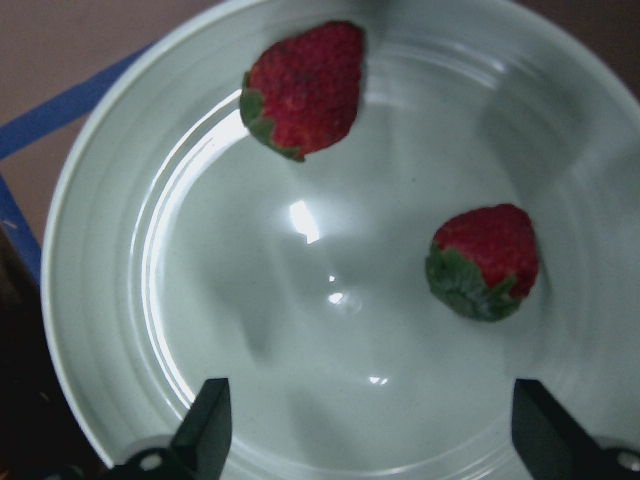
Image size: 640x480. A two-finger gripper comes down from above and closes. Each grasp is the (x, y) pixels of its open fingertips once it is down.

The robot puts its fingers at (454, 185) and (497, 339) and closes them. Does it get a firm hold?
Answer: Yes

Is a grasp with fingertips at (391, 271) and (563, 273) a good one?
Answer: Yes

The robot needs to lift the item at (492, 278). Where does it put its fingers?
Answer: [[385, 268], [572, 253]]

